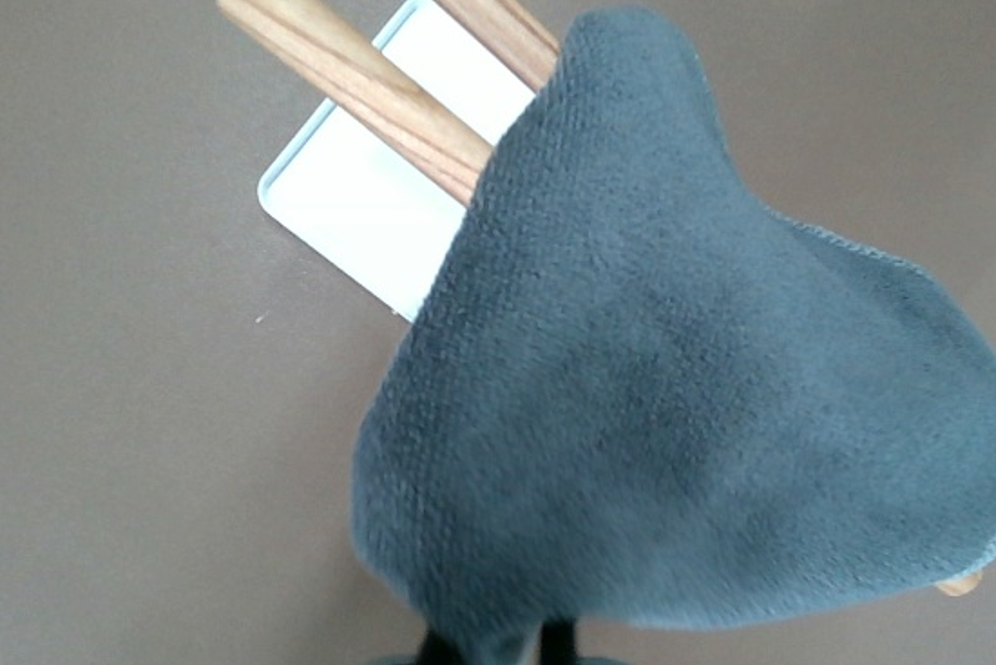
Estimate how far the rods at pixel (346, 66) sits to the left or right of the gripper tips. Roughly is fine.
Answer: Should be 3 centimeters left.
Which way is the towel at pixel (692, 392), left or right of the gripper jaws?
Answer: I'm going with right.
